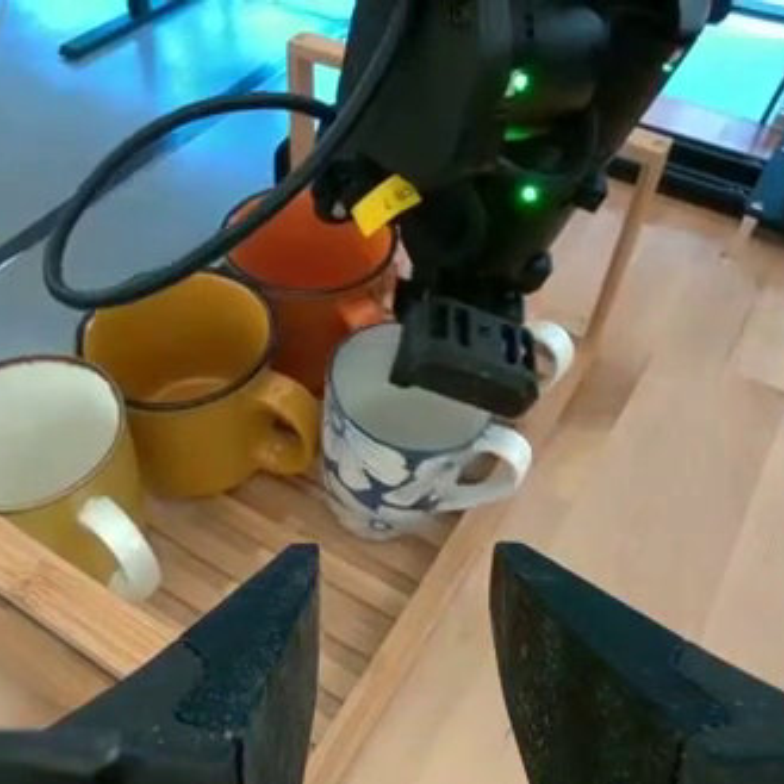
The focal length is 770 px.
required lateral move for the orange mug at (x=315, y=258) ... Left.
